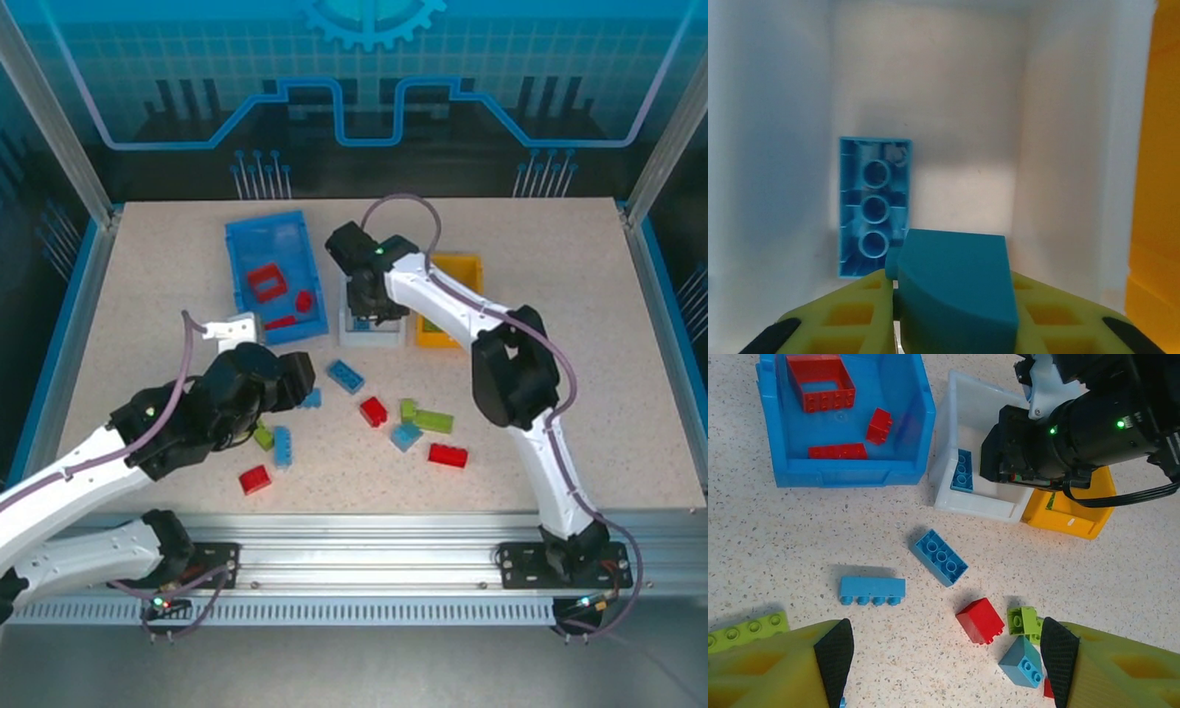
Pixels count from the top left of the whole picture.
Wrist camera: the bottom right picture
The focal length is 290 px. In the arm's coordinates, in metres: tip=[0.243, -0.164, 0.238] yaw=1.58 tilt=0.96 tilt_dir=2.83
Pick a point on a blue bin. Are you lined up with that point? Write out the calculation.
Blue bin: pixel (848, 472)
Going straight down, the gripper lands at: (854, 648)
Offset right in the picture ≈ -0.035 m
Offset up in the picture ≈ 0.166 m
Picture right, in the arm's axes = (cos(yaw), sin(yaw)) = (cos(1.58), sin(1.58)) = (-0.009, 1.000)
Picture up, in the arm's axes = (-sin(yaw), cos(yaw)) = (-1.000, -0.009)
Move = offset right * picture right + offset up * picture up = -0.035 * (-0.009, 1.000) + 0.166 * (-1.000, -0.009) = (-0.166, -0.036) m
Goal = tip + move = (0.243, -0.164) + (-0.166, -0.036) = (0.077, -0.200) m
Length of the move = sqrt((-0.166)^2 + (-0.036)^2) = 0.170 m
Lined up (within 0.02 m)? 0.170 >= 0.02, so no
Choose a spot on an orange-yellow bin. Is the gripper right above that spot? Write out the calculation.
Orange-yellow bin: pixel (1077, 520)
Going straight down, the gripper lands at: (854, 648)
Offset right in the picture ≈ 0.282 m
Offset up in the picture ≈ 0.175 m
Picture right, in the arm's axes = (cos(yaw), sin(yaw)) = (cos(1.58), sin(1.58)) = (-0.009, 1.000)
Picture up, in the arm's axes = (-sin(yaw), cos(yaw)) = (-1.000, -0.009)
Move = offset right * picture right + offset up * picture up = 0.282 * (-0.009, 1.000) + 0.175 * (-1.000, -0.009) = (-0.178, 0.280) m
Goal = tip + move = (0.243, -0.164) + (-0.178, 0.280) = (0.065, 0.116) m
Length of the move = sqrt((-0.178)^2 + 0.280^2) = 0.332 m
Lined up (within 0.02 m)? 0.332 >= 0.02, so no
